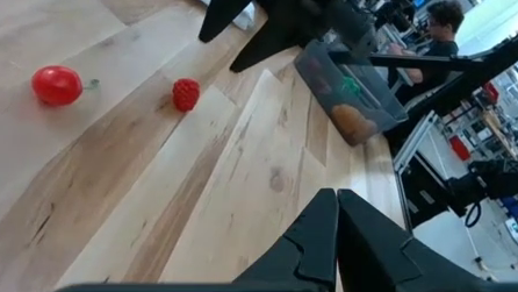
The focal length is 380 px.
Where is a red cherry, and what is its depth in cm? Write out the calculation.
Location: (56, 80)
Endpoints: (57, 65), (57, 105)
Apparent span = 105 − 65 = 40 px
Physical span ≈ 2.4 cm
Depth = focal length × physical span ÷ apparent span = 380 × 2.4 ÷ 40 = 22.8 cm
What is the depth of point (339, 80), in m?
0.612
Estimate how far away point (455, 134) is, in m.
5.033
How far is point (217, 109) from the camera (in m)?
0.376
